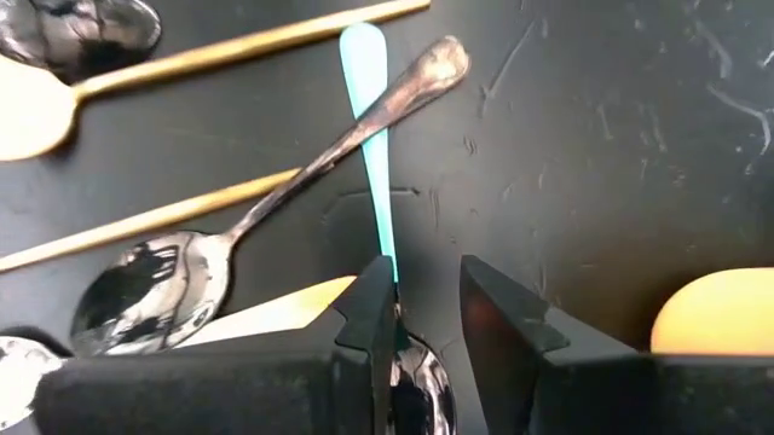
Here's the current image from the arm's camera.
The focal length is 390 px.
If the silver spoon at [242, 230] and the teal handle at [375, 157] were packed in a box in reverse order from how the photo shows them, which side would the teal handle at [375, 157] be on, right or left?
Left.
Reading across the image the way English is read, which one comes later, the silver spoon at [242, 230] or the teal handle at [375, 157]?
The teal handle.
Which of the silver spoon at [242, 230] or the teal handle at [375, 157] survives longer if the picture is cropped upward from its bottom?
The teal handle.
